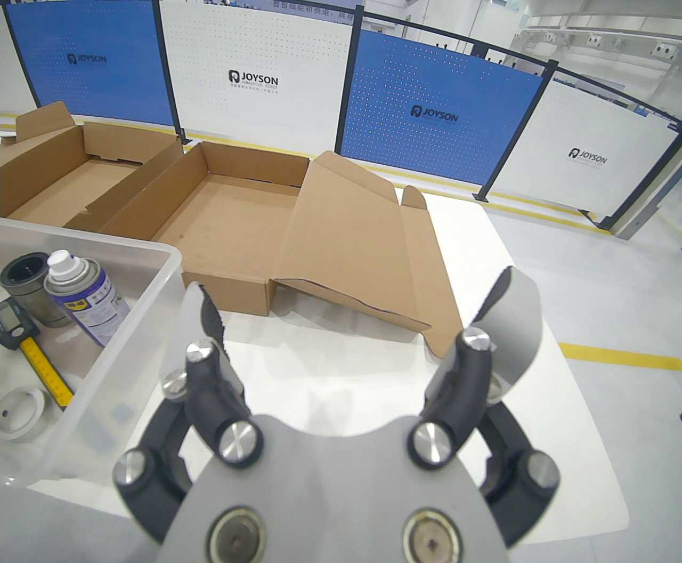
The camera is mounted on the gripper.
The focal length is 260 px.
Pick the nearer of the spray can near (88, 299) and point (186, 21).
[1] the spray can near (88, 299) [2] point (186, 21)
1
Pick the nearer of point (346, 121) and point (498, 251).
[1] point (346, 121) [2] point (498, 251)
2
Pick the nearer of point (565, 346) and point (495, 412).
[1] point (565, 346) [2] point (495, 412)
2
